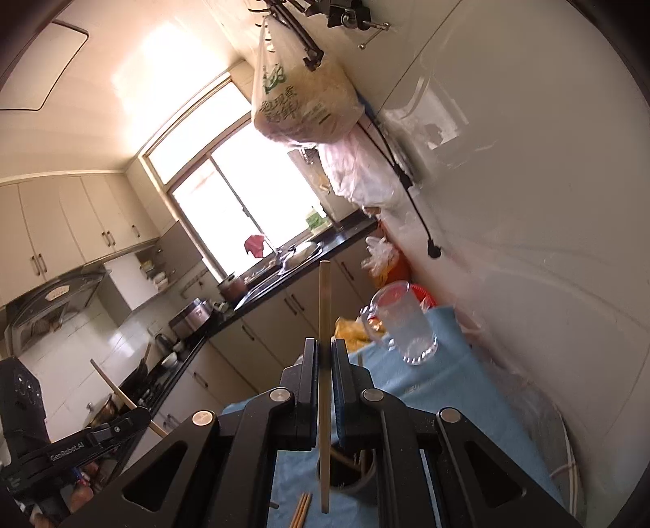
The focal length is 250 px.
**Question:** Can you tell how far point (322,256) is from the camera? A rough figure will do.
**Answer:** 148 centimeters

**Question:** What's the as-the-crow-flies distance from point (489,191) to point (322,256)? A rough figure will do.
**Answer:** 124 centimeters

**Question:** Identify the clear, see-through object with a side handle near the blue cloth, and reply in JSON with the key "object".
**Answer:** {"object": "glass mug"}

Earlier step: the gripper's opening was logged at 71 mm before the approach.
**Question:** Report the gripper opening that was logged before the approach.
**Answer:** The gripper opening was logged at 71 mm.

**Question:** What's the distance between the handle @ (369,331) and point (232,327)? A rough figure will do.
**Answer:** 137 centimeters

**Question:** which is deeper point (489,191) or the handle @ (369,331)
**Answer:** the handle @ (369,331)

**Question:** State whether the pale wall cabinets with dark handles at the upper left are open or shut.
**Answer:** The pale wall cabinets at the upper left are shut.

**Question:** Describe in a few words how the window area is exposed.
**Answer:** Overexposed, washed out to white

